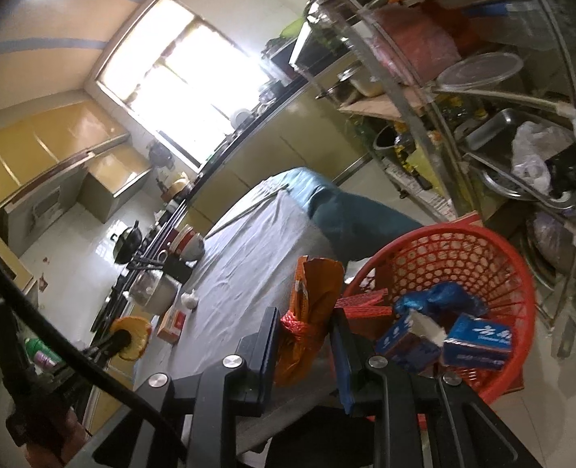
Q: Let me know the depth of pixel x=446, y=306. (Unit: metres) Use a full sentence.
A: In this image, the depth of pixel x=446, y=306 is roughly 0.274 m.
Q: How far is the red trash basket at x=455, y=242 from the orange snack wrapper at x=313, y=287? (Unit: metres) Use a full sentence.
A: The distance of the red trash basket at x=455, y=242 from the orange snack wrapper at x=313, y=287 is about 0.254 m.
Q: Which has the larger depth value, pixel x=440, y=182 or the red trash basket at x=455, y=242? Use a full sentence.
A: Of the two, pixel x=440, y=182 and the red trash basket at x=455, y=242, the farther is pixel x=440, y=182.
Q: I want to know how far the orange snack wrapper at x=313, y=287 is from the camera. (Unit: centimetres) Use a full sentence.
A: The distance from the camera to the orange snack wrapper at x=313, y=287 is 10.7 cm.
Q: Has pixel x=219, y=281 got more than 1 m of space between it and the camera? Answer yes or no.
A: No.
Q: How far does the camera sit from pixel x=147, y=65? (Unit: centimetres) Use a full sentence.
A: The z-distance from the camera to pixel x=147, y=65 is 172.1 cm.
